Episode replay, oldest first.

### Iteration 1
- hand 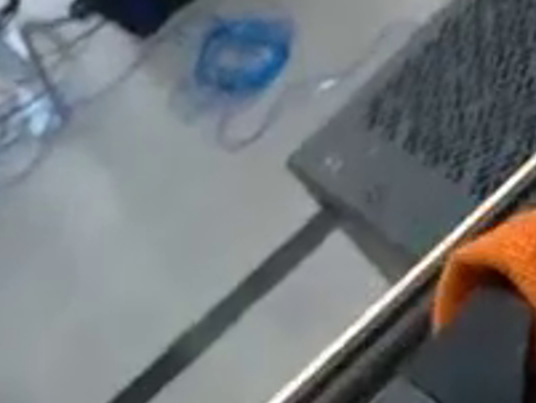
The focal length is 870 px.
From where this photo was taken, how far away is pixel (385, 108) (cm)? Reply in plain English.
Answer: It's 76 centimeters away.

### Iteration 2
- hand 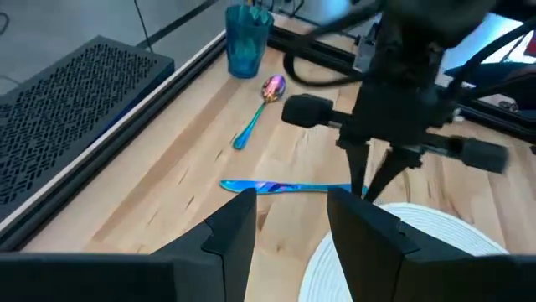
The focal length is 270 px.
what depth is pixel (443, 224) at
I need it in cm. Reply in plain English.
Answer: I'd say 41 centimeters.
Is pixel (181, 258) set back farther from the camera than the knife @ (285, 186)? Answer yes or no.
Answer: No
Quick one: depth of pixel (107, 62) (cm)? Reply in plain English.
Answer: About 73 centimeters.
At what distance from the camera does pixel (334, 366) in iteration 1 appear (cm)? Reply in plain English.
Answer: Around 40 centimeters.
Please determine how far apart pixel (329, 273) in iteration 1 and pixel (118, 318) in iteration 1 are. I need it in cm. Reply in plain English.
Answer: It comes to 48 centimeters.
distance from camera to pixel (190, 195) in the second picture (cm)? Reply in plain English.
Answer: The camera is 36 centimeters from pixel (190, 195) in the second picture.
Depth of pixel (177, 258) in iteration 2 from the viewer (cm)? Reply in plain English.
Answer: It's roughly 4 centimeters from the lens.
